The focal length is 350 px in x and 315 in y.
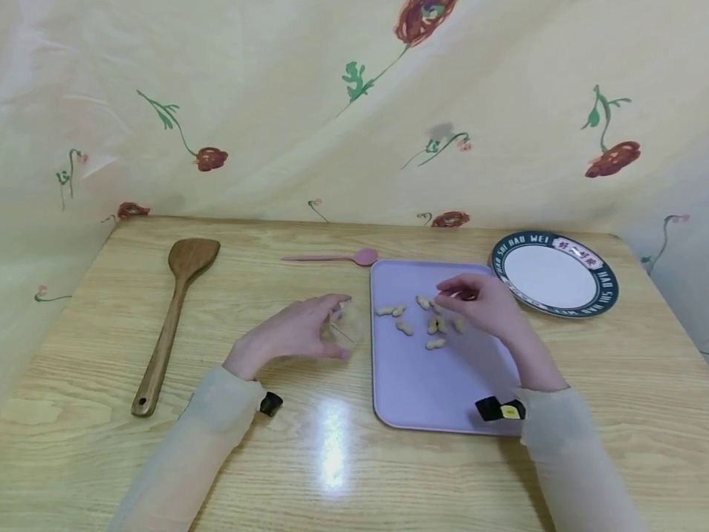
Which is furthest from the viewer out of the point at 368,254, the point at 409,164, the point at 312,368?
the point at 368,254

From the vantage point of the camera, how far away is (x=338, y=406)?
476 mm

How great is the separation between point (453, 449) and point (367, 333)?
0.659 ft

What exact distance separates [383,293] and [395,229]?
17.8 centimetres

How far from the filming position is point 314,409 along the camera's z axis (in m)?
0.471

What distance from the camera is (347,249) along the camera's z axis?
0.658m

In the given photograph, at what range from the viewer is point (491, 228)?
71.6cm

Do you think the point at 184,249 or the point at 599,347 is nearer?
the point at 599,347

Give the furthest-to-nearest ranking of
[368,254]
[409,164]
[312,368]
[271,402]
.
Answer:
1. [368,254]
2. [409,164]
3. [312,368]
4. [271,402]

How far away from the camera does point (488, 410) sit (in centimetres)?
43.3

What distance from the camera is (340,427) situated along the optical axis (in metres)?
0.457

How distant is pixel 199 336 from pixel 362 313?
0.262 m

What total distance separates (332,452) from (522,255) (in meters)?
0.486

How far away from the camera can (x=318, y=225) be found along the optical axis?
2.307 feet

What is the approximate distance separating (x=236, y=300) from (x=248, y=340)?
6.76 inches

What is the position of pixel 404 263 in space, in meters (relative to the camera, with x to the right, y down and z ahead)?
(0.089, -0.006, 0.645)

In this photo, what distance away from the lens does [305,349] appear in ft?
1.418

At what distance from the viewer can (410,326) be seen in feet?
1.834

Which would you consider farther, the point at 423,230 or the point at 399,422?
the point at 423,230

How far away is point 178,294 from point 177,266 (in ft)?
0.198

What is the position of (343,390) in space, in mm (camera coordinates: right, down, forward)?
(-16, 195, 495)

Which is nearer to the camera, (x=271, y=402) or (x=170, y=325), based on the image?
(x=271, y=402)

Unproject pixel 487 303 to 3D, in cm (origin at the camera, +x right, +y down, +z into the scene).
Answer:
(16.4, 5.1, 45.0)
